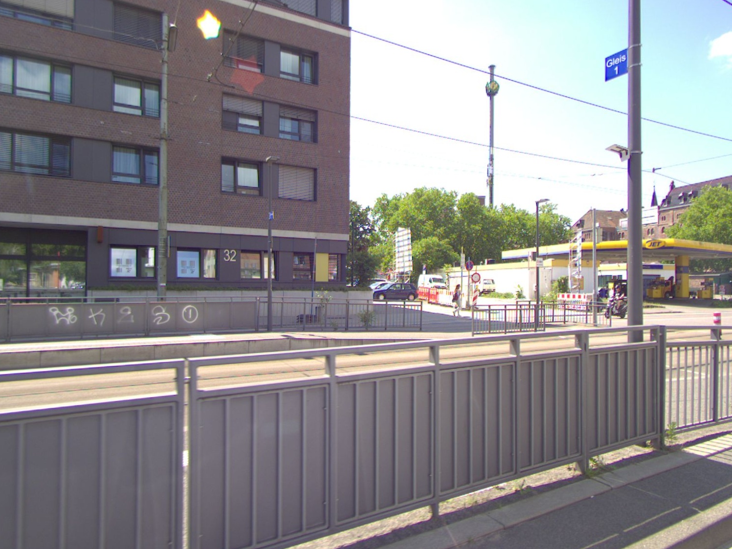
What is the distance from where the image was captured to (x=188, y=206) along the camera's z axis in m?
21.3

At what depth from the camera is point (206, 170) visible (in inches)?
857

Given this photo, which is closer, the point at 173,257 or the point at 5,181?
the point at 5,181

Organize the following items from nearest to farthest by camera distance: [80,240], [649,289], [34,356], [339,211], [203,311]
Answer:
[34,356] → [203,311] → [80,240] → [339,211] → [649,289]

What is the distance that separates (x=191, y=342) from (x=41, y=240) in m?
14.7

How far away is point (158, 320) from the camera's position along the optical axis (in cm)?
1185

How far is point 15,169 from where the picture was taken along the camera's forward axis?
18.0 meters

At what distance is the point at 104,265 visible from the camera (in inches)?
775

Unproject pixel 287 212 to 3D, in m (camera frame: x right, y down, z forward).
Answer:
(-3.97, -2.96, 23.88)

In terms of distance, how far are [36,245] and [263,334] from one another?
15.1 m

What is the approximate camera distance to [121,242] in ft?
66.6

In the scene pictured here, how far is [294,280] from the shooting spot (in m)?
24.1

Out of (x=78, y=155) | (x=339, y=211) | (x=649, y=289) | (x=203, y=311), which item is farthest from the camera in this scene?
(x=649, y=289)

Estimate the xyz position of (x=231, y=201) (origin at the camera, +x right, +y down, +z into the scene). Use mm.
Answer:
(-6387, -3304, 22344)

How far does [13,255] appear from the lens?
772 inches

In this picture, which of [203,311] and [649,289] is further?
[649,289]

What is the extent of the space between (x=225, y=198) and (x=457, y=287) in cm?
1463

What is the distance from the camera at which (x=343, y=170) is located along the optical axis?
25536mm

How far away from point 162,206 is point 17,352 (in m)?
10.2

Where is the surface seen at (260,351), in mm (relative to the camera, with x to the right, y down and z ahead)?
(-2364, 1649, 10591)

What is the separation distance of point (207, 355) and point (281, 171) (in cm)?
1556

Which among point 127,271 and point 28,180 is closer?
point 28,180

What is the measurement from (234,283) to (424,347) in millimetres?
12458
